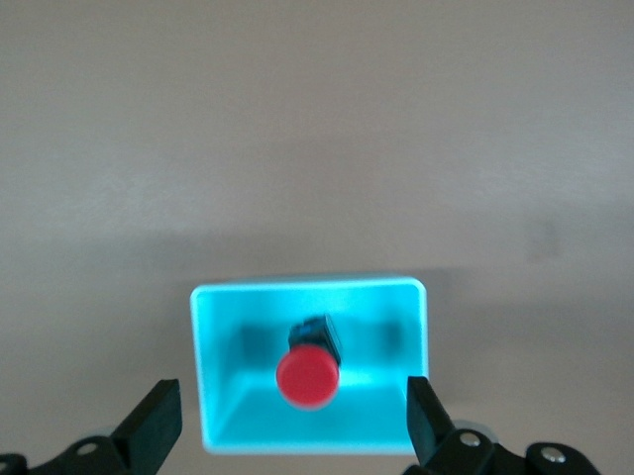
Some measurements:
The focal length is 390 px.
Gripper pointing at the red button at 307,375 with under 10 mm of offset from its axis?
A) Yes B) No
B) No
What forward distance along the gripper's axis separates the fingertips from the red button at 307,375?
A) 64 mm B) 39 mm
A) 64 mm
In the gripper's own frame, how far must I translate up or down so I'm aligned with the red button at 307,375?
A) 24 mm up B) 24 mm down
B) 24 mm down
